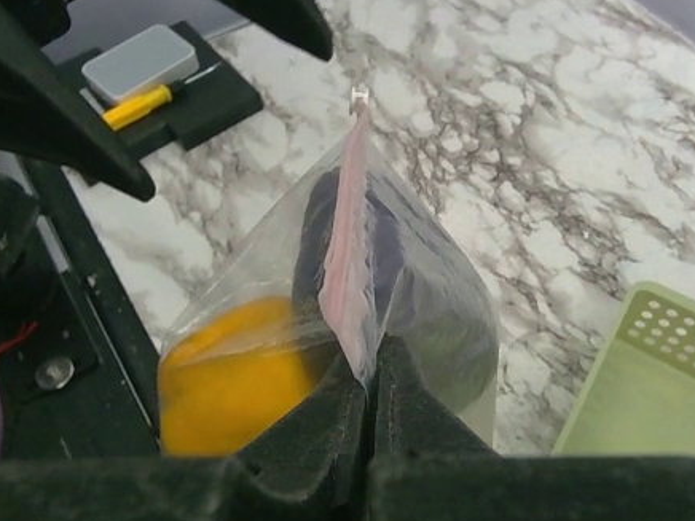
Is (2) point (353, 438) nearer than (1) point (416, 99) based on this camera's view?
Yes

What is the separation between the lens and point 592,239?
1.953ft

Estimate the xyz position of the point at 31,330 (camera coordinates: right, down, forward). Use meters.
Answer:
(-0.274, 0.061, 0.569)

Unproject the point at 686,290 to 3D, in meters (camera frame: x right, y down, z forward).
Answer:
(0.320, 0.029, 0.560)

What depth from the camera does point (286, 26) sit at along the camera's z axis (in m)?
0.229

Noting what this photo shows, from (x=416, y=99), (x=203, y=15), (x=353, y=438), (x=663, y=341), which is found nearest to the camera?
(x=353, y=438)

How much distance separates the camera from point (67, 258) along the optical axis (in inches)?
24.46

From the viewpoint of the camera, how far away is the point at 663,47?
738 mm

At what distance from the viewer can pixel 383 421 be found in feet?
0.300

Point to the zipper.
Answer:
(353, 255)

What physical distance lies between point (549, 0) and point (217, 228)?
522 mm

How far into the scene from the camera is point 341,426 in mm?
90

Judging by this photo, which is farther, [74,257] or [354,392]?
[74,257]

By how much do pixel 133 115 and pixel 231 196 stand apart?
0.445ft

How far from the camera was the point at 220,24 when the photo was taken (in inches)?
32.56

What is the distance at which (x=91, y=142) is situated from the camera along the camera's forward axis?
180 mm

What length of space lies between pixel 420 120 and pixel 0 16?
555 millimetres

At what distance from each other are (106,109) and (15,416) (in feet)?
1.061
